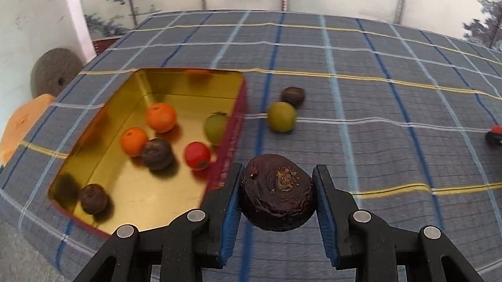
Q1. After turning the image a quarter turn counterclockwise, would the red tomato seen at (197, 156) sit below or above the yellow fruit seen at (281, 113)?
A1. Below

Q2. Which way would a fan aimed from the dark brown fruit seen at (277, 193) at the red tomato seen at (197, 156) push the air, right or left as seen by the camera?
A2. Left

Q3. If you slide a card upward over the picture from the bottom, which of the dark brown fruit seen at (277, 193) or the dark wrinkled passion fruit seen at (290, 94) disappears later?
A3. The dark wrinkled passion fruit

